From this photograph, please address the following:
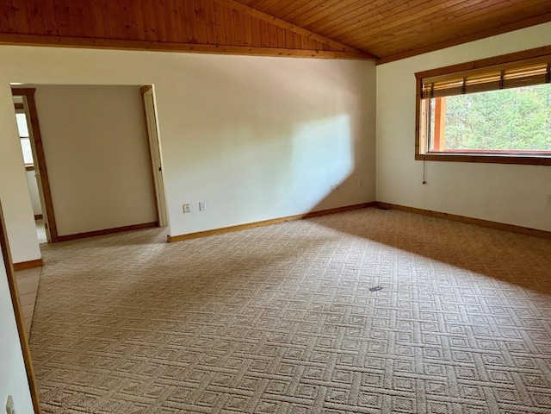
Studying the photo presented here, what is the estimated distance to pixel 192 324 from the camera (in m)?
2.55

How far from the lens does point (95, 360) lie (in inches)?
86.0

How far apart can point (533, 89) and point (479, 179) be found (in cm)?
116

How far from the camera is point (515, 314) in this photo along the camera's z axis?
8.16 ft

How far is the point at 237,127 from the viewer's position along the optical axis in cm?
492

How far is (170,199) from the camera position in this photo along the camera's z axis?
15.1 feet

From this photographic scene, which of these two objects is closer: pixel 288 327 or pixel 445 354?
pixel 445 354

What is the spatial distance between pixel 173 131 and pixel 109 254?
5.44ft

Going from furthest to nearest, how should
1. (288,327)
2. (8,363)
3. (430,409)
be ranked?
(288,327) > (430,409) > (8,363)

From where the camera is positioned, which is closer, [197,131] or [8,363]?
[8,363]

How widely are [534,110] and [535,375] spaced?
335 centimetres

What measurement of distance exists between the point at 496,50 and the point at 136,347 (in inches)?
188

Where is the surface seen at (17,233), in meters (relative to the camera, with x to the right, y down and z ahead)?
(-2.78, 0.28, 3.94)

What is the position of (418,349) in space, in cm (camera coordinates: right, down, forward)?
(84, 84, 214)

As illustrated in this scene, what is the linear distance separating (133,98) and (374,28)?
3.50 meters

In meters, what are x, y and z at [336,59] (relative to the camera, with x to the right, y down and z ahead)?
(0.92, -2.22, 5.52)

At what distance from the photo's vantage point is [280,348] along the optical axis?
2229 millimetres

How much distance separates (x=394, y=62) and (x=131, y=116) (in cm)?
403

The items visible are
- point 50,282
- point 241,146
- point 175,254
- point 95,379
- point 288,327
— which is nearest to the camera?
point 95,379

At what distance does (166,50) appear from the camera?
4352 mm

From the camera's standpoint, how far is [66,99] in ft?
16.1

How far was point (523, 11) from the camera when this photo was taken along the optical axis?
374 centimetres
